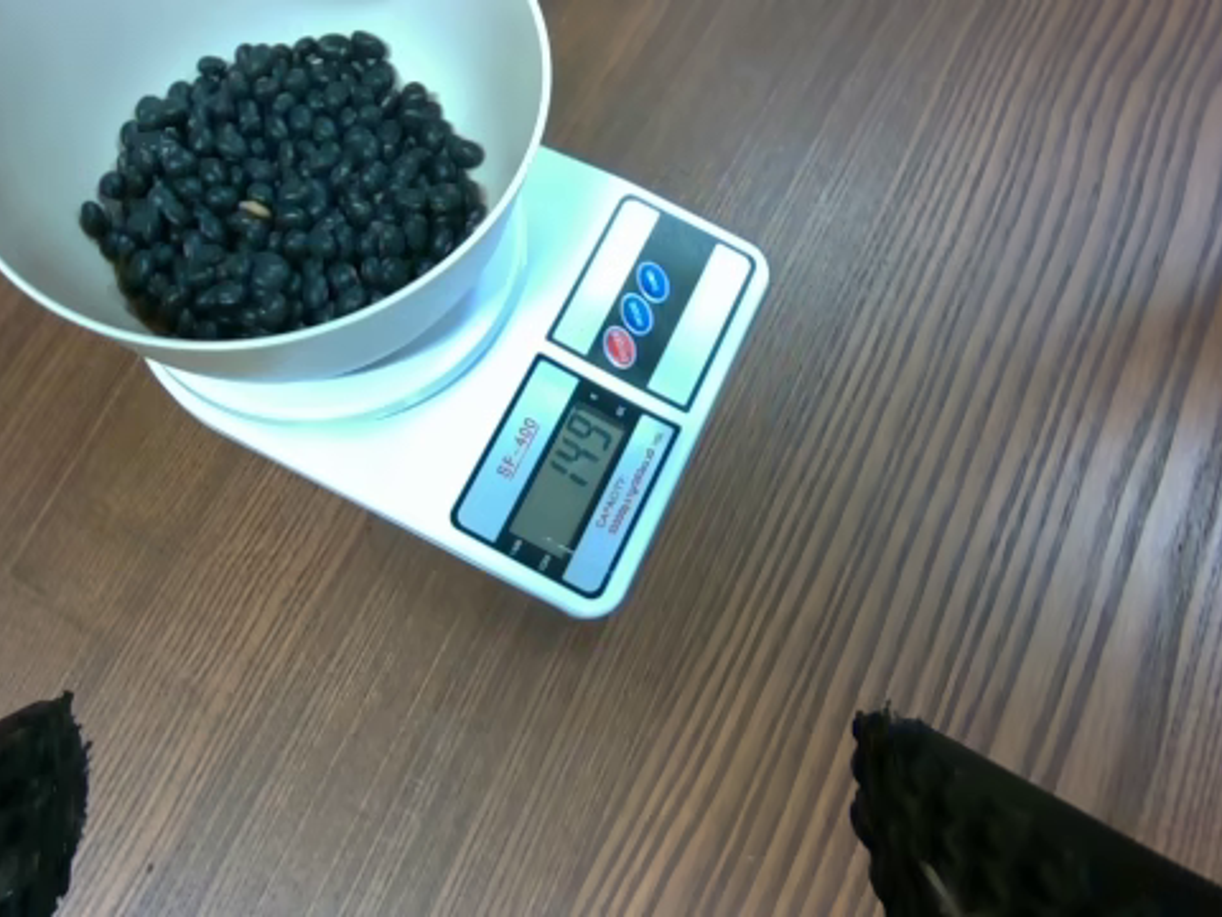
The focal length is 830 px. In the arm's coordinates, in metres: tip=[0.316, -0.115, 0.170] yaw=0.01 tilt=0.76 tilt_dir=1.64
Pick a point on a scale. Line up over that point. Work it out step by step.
Scale: at (434, 447)
Where the gripper would land: (515, 731)
Error right in the image ≈ -0.027 m
Error up in the image ≈ 0.091 m
Image right, in the arm's axes = (cos(yaw), sin(yaw)) = (cos(0.01), sin(0.01)) = (1.000, 0.010)
Image up, in the arm's axes = (-sin(yaw), cos(yaw)) = (-0.010, 1.000)
Move = error right * image right + error up * image up = -0.027 * (1.000, 0.010) + 0.091 * (-0.010, 1.000) = (-0.028, 0.091) m
Target = tip + move = (0.316, -0.115) + (-0.028, 0.091) = (0.288, -0.024) m
Distance to move = sqrt((-0.028)^2 + 0.091^2) = 0.095 m
Lined up before the move (within 0.02 m)? 0.095 >= 0.02, so no
